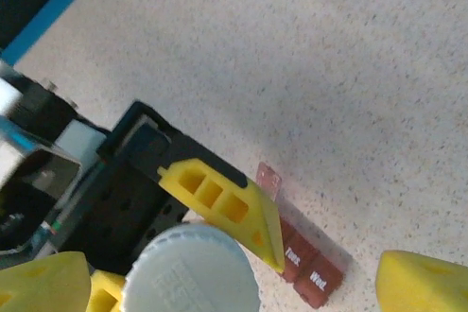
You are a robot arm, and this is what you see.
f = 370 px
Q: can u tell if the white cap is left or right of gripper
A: Left.
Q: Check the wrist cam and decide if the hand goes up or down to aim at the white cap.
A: Down.
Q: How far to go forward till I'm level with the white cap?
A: About 0.007 meters.
